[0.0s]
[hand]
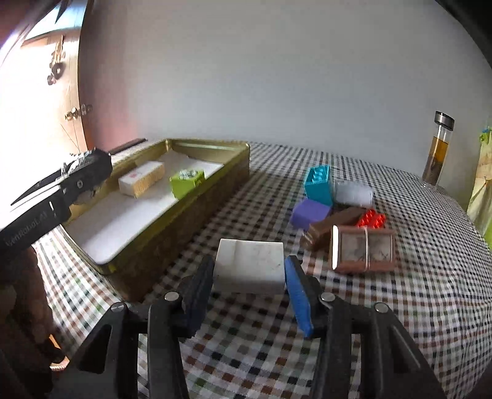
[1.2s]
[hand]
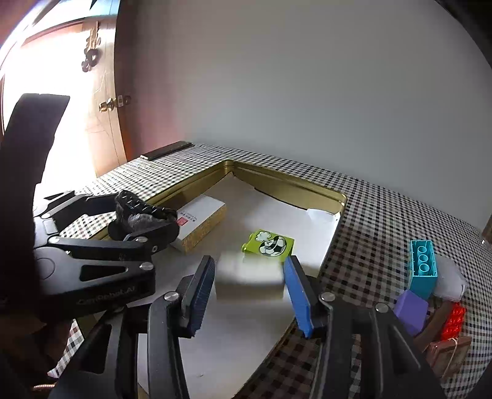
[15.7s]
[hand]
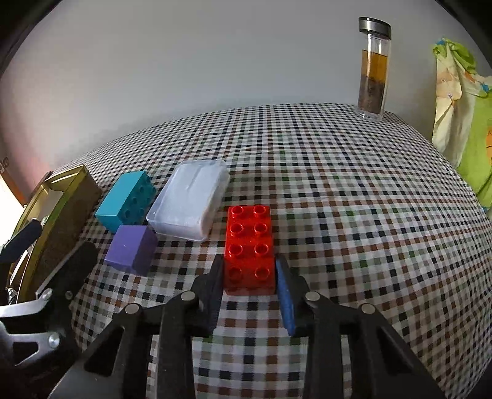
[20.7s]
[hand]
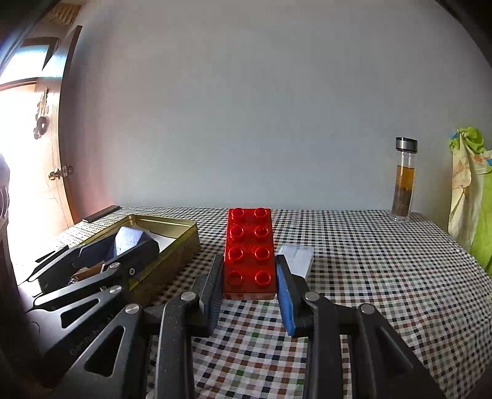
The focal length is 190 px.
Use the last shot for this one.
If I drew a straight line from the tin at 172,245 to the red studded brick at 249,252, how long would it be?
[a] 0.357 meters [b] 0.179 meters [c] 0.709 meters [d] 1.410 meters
b
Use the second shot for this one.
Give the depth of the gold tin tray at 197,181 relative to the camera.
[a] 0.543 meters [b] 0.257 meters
b
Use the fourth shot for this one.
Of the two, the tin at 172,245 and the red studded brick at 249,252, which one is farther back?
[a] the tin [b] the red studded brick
a
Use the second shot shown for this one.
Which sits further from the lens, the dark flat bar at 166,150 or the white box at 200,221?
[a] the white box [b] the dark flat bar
b
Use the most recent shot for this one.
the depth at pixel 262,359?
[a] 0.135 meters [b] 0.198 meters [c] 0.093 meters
a
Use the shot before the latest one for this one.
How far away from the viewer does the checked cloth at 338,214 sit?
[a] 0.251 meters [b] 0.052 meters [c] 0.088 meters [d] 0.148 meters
d
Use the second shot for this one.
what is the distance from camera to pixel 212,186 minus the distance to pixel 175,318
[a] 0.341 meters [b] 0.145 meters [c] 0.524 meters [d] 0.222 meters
d
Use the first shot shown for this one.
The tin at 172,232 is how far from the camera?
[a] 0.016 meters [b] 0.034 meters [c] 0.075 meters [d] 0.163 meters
d
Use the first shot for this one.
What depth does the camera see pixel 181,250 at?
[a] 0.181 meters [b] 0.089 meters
a
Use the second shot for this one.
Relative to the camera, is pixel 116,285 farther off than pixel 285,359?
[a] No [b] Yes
a
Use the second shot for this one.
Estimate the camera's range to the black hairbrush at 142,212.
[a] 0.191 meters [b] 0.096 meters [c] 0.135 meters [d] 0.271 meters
c
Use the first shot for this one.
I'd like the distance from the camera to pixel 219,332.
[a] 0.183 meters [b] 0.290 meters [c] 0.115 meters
c
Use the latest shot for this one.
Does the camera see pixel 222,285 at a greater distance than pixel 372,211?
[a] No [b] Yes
a
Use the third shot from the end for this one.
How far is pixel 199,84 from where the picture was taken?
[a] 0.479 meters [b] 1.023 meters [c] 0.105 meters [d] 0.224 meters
a
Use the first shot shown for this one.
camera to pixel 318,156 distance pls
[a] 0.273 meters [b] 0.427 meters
b
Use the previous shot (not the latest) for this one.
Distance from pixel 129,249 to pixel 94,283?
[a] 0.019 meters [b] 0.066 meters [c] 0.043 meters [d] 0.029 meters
b
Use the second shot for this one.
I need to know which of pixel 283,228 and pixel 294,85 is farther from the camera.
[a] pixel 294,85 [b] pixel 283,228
a
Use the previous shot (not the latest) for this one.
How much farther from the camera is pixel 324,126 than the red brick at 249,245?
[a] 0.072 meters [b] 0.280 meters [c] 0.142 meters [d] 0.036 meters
c
